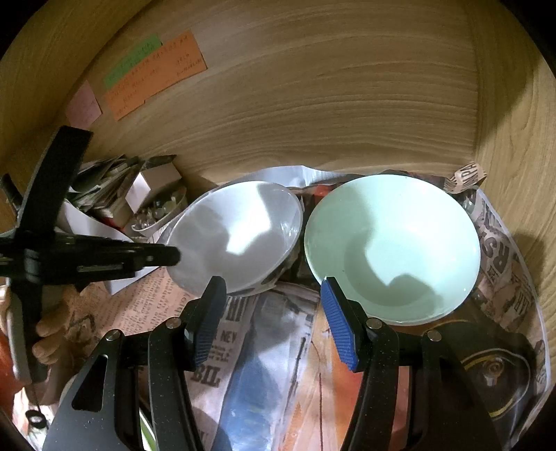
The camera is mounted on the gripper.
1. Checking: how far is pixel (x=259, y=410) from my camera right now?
About 5 in from the camera.
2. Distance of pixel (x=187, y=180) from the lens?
13 in or so.
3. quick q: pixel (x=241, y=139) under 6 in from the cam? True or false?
false
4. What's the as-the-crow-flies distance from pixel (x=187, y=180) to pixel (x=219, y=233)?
Close to 5 in.
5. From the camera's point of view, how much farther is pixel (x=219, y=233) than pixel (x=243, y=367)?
Looks like 4 in.
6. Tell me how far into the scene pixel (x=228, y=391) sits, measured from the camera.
Its depth is about 5 in.
